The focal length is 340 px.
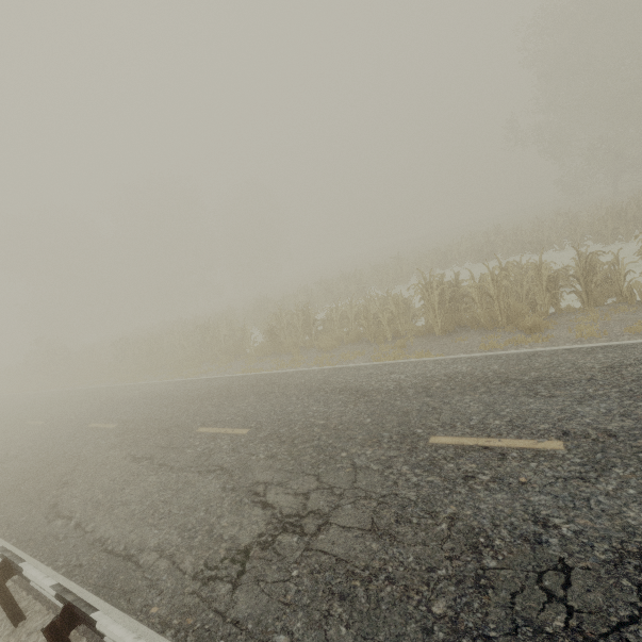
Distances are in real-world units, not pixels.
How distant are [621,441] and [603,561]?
1835 millimetres

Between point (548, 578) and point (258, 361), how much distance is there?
40.1 ft

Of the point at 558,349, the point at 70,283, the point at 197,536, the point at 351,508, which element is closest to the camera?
the point at 351,508

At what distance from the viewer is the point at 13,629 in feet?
15.2

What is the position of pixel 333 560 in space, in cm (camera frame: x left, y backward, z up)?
(-15, -392, -278)

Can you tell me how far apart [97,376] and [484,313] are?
78.1 ft

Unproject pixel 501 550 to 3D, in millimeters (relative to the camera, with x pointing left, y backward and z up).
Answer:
(-1835, -3410, -2333)

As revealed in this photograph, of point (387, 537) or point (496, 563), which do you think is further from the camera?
point (387, 537)

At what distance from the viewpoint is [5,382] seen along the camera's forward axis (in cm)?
3305

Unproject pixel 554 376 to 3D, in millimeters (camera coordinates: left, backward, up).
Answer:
(-4265, -6169, -1018)

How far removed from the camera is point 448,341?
10.1m

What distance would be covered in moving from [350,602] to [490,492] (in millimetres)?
2037

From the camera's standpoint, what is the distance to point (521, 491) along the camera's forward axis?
399cm

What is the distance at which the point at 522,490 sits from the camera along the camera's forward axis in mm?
3998

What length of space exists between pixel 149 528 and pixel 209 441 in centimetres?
235

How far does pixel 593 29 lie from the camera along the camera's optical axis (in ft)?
79.6

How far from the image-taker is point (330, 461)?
5.67 meters

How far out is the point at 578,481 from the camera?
388cm

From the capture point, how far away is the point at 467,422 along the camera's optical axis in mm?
5563

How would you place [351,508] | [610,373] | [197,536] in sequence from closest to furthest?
[351,508] → [197,536] → [610,373]

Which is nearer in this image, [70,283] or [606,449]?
[606,449]
